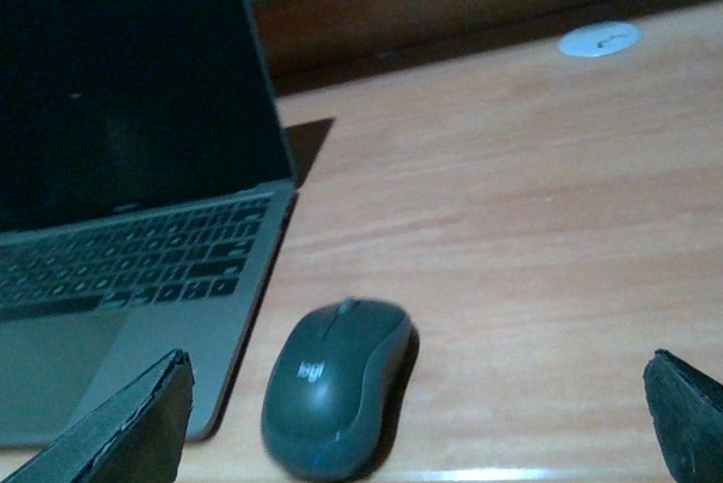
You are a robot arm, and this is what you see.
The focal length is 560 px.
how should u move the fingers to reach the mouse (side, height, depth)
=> 0.021 meters to the left, 0.091 meters down, 0.091 meters forward.
